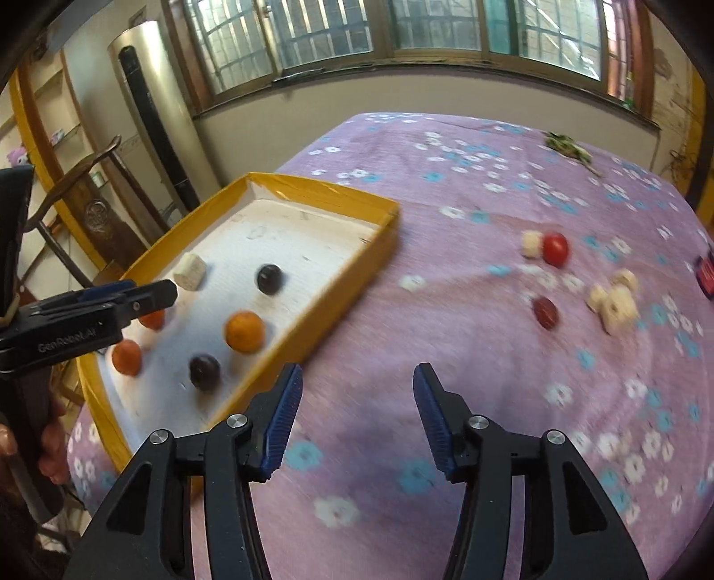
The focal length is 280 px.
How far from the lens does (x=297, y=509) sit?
0.125 m

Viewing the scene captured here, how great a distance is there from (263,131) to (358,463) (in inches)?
68.17

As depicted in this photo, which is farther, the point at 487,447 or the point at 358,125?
the point at 358,125

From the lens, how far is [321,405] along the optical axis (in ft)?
0.555

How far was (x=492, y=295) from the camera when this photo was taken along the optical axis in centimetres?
19.5

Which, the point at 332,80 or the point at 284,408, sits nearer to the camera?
the point at 284,408

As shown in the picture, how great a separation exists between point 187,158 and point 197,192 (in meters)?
0.254

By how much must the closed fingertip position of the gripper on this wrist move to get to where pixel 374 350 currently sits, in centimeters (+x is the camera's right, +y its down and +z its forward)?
(1.2, 0.0, 6.0)

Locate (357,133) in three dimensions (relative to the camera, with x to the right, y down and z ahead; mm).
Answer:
(5, -327, 476)

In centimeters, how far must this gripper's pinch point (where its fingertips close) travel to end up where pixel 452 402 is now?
5.4

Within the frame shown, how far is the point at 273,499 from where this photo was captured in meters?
0.131

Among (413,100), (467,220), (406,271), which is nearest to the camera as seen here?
(406,271)

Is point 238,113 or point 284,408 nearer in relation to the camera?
point 284,408

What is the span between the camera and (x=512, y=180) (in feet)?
0.992

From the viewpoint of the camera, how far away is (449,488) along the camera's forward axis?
0.122 metres

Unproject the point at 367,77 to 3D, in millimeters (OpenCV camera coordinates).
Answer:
(60, -1009, 957)

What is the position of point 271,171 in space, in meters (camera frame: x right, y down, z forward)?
(-0.545, -0.826, 1.605)

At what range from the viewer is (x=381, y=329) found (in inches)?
7.84

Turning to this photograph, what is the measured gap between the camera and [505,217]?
0.254m

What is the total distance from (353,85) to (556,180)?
44.54 inches

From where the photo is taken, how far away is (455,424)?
0.249 feet

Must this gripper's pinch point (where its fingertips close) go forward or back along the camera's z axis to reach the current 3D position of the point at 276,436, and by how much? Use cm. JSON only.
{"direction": "back", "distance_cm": 5.1}

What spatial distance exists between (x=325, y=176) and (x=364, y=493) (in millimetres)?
389

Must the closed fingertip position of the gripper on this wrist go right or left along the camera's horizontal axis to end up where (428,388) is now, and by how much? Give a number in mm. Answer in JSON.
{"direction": "right", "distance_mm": 26}

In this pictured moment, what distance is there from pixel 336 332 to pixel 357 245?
95mm

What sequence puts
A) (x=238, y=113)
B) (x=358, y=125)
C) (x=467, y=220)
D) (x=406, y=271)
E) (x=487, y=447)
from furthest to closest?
(x=238, y=113)
(x=358, y=125)
(x=467, y=220)
(x=406, y=271)
(x=487, y=447)

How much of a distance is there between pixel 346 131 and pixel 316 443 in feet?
1.835
